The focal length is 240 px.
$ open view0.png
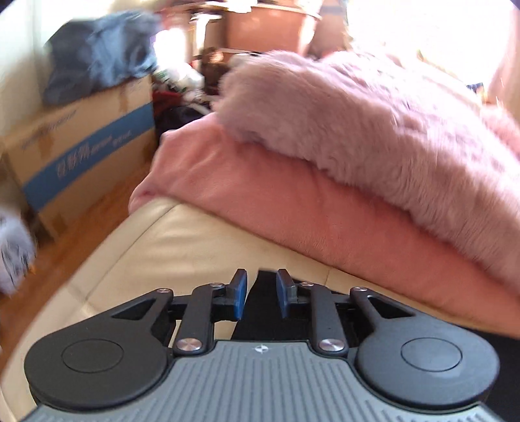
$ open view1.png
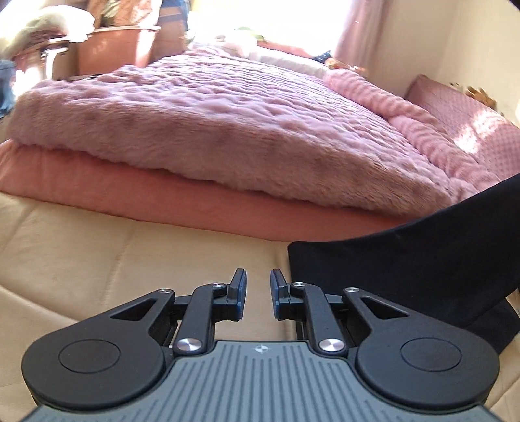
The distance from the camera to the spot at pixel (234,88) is 26.7 inches.
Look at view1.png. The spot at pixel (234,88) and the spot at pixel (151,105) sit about 17.6 inches from each other.
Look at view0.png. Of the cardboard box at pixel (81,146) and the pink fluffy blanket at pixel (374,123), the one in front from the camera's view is the pink fluffy blanket.
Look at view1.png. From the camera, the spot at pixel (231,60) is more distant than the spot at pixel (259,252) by 43.9 inches.
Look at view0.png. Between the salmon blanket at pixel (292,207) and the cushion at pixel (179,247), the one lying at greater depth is the salmon blanket.
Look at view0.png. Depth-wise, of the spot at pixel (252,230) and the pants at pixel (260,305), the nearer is the pants at pixel (260,305).
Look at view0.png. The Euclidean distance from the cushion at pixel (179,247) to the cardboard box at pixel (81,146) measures 29.2 inches.
